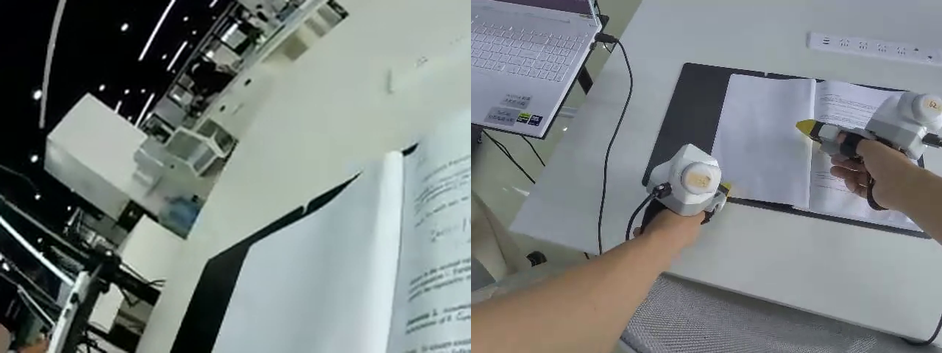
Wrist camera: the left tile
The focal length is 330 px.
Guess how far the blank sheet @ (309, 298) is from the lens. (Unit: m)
Somewhere near 0.183 m.
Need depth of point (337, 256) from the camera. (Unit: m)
It's 0.184 m away.
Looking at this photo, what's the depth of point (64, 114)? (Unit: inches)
176.5 in.
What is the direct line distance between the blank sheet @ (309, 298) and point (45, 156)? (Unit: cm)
~518.1 cm
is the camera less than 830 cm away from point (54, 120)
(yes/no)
yes
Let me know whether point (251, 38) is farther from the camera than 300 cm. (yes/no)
yes
